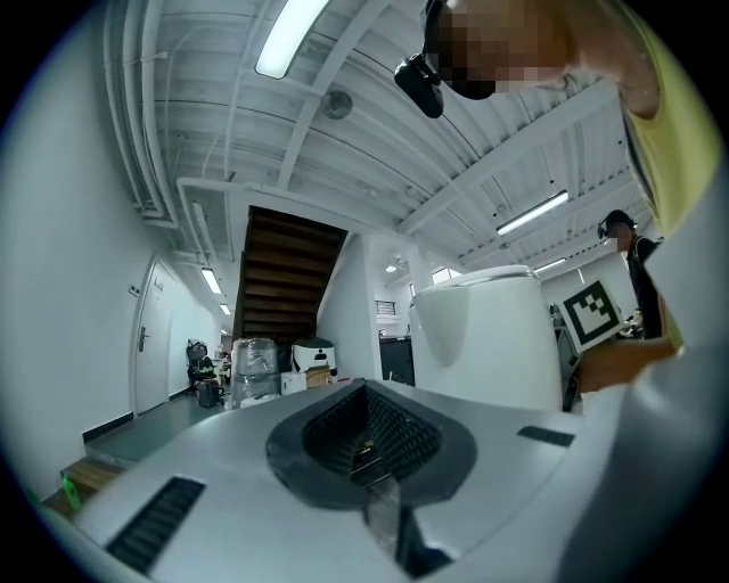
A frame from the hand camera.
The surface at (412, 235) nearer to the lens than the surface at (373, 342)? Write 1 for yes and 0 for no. 0
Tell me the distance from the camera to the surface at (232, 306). Depth: 4.23 meters.
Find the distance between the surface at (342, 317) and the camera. Around 2.49 meters.
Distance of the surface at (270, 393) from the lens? Close to 1.72 meters.
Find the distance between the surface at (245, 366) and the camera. Looks like 1.70 meters.
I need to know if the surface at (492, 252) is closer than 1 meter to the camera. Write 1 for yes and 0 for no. 0
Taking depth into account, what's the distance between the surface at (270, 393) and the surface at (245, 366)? Approximately 0.44 meters.
